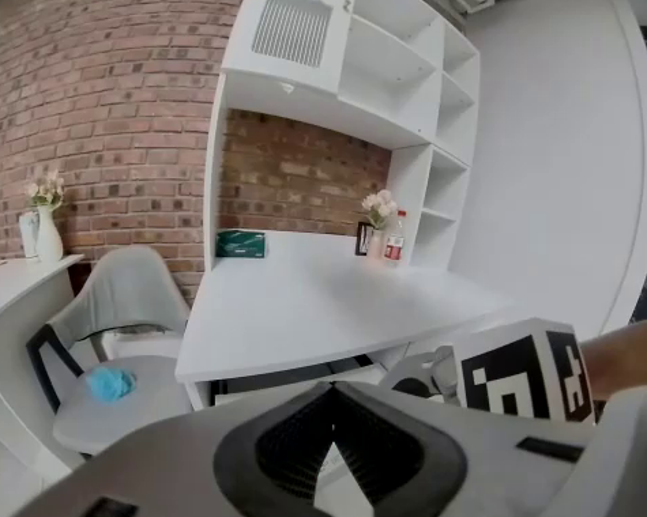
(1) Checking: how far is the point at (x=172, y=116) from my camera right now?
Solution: Approx. 59.9 cm.
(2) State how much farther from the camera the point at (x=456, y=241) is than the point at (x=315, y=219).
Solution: Approx. 24.6 cm.
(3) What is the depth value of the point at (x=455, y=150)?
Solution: Approx. 84.7 cm.
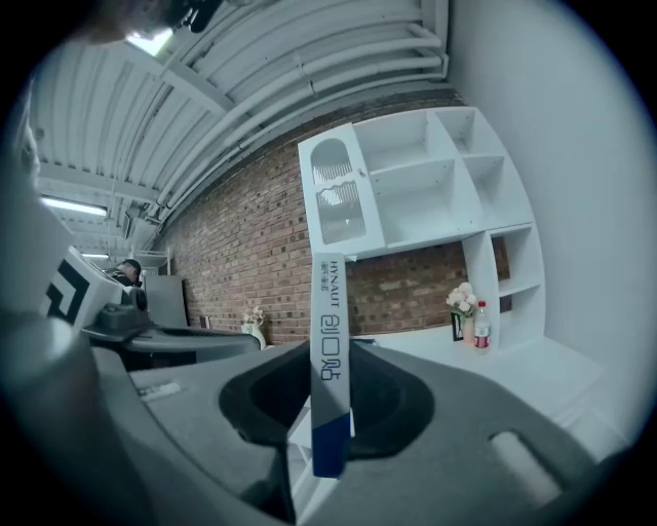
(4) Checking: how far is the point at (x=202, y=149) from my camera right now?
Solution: Approx. 107.8 cm.
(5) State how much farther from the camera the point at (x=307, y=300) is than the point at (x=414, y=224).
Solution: Approx. 28.4 cm.
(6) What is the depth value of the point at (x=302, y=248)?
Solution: Approx. 108.6 cm.
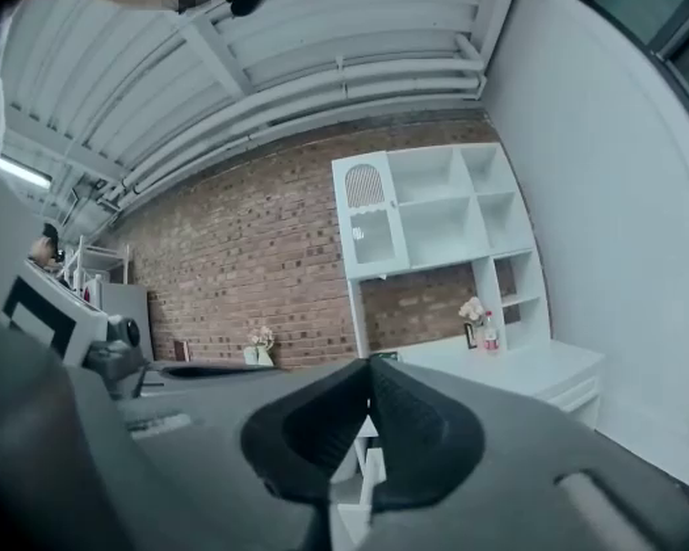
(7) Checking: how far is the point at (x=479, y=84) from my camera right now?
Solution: Approx. 90.3 cm.
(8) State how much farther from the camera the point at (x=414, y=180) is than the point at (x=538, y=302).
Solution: Approx. 38.3 cm.
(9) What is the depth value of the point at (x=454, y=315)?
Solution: Approx. 114.6 cm.
